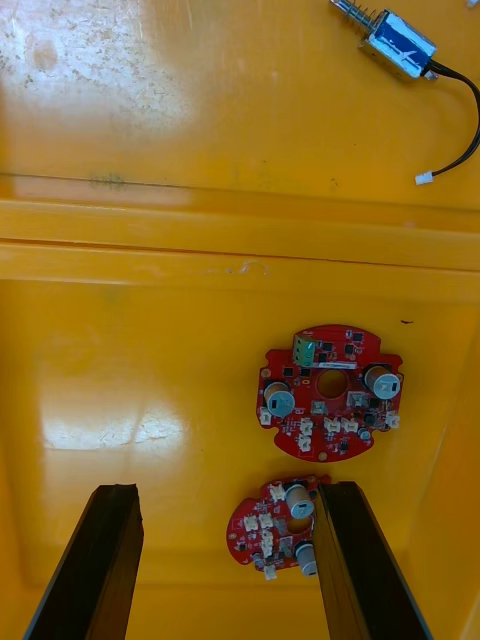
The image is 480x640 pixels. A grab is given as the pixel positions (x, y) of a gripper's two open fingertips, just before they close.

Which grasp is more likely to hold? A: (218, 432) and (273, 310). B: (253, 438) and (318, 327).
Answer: B

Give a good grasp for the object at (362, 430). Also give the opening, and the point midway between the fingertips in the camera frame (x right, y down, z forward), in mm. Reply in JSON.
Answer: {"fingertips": [[290, 339], [406, 400]], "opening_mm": 90, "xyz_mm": [75, 38, 244]}

